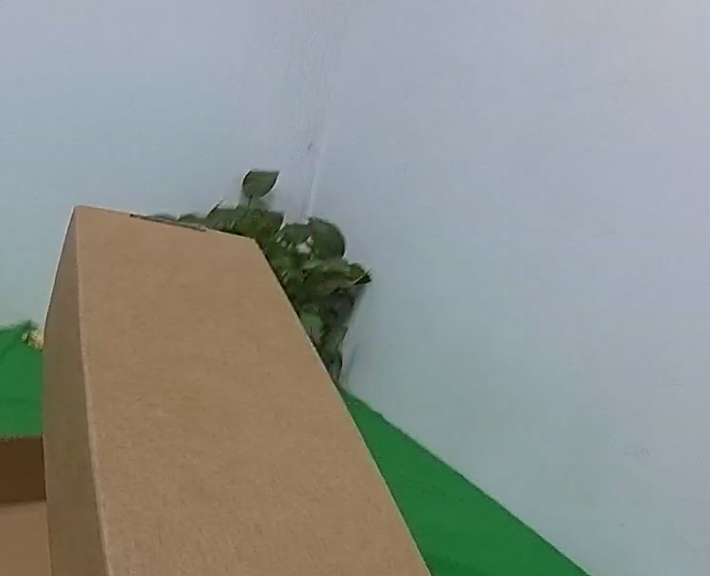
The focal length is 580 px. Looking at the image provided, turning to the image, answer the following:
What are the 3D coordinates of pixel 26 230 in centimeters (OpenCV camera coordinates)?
(-67.4, -15.5, 110.2)

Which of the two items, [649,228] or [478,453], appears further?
[478,453]

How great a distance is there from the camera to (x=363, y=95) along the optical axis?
4.475ft

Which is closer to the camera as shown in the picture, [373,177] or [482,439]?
[482,439]

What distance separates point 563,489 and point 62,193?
1.113 metres

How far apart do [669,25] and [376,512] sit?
3.107ft

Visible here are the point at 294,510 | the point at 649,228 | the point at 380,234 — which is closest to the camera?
the point at 294,510

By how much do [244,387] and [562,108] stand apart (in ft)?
3.039

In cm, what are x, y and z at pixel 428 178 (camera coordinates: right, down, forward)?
(15.0, -22.4, 116.8)

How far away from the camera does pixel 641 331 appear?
2.560 ft

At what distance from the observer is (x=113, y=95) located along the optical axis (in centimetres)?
115.1

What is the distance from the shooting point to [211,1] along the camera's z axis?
3.945ft

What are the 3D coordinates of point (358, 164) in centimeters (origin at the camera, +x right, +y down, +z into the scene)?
(1.4, -28.9, 135.2)

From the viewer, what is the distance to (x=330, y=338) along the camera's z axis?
1301mm

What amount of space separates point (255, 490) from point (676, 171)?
0.836 metres

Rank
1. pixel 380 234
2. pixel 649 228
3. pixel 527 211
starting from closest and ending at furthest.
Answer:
1. pixel 649 228
2. pixel 527 211
3. pixel 380 234

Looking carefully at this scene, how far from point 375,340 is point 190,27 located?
812mm

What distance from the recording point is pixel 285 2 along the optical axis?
50.87 inches

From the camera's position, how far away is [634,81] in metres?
0.827

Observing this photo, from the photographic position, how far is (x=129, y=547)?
0.357 feet

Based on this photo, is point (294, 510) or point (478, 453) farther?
point (478, 453)

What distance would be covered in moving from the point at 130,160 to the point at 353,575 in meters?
1.232

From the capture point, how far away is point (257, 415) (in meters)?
0.161
